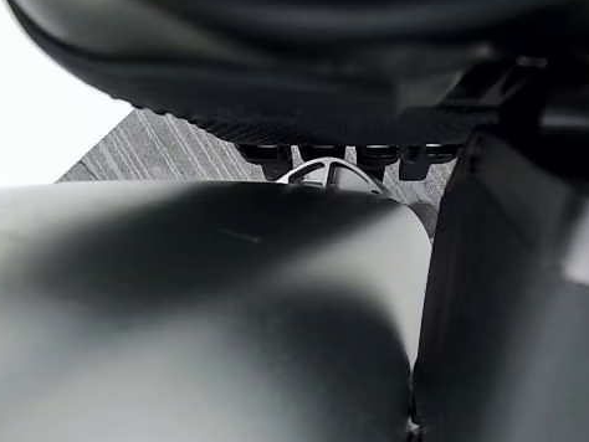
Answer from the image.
Input: Estimate depth: the point at [302, 205]. [centimetres]
Output: 9
Input: Please report the distance between the lens and the point at [382, 378]. [centimetres]
Output: 6
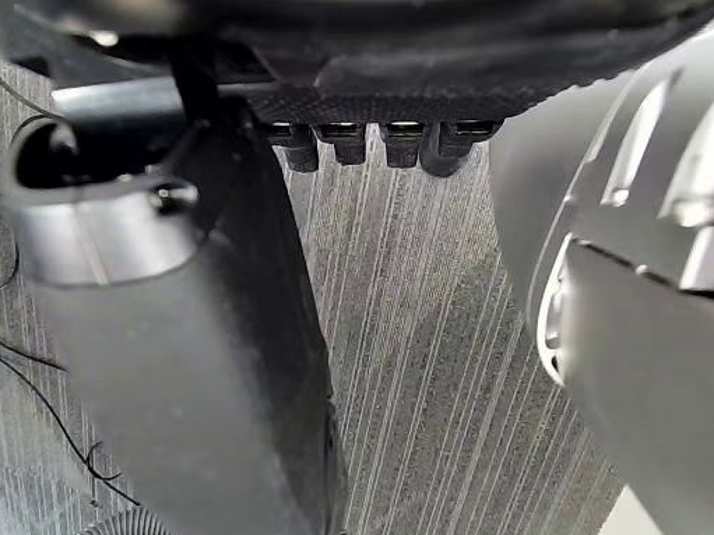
Input: Estimate depth: the point at [604, 507]. [centimetres]
Output: 75
Input: Please report the distance between the lens and the point at [649, 495]. [centimetres]
Output: 12
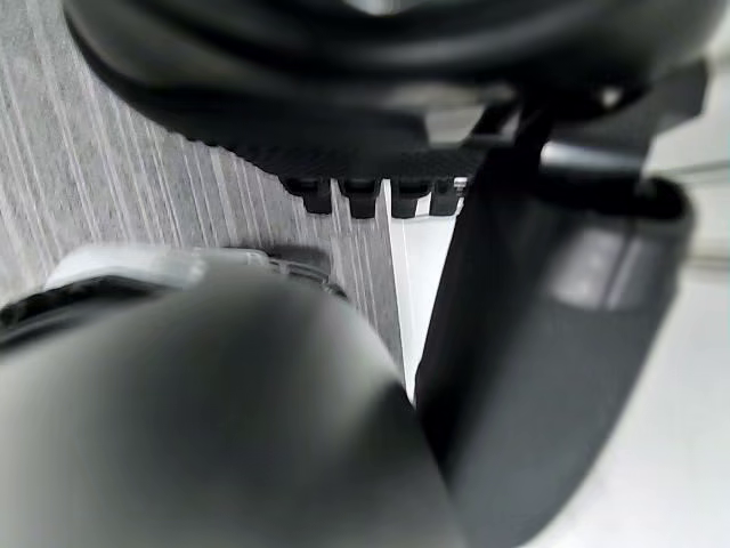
Input: Estimate depth: the point at [470, 171]. [centimetres]
Output: 6
Input: Please report the distance between the lens and the point at [386, 357]. [centimetres]
Output: 10
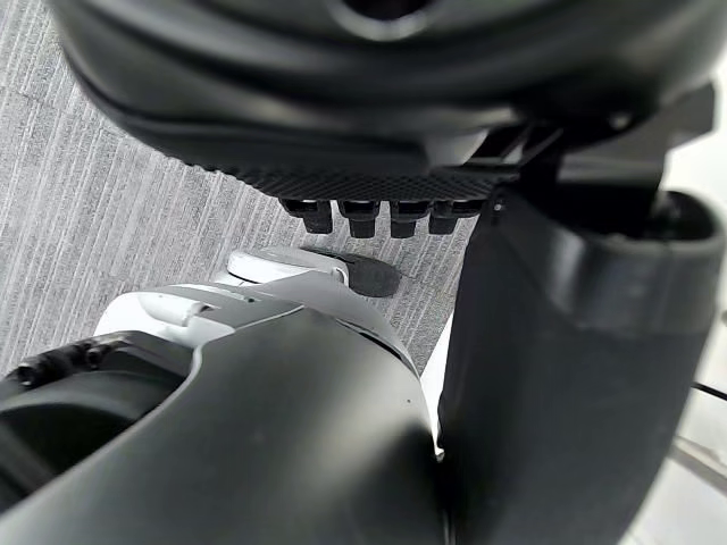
Input: Estimate depth: the point at [93, 217]. [centimetres]
Output: 61
Input: Please report the distance between the lens and the point at [342, 429]. [centimetres]
Output: 6
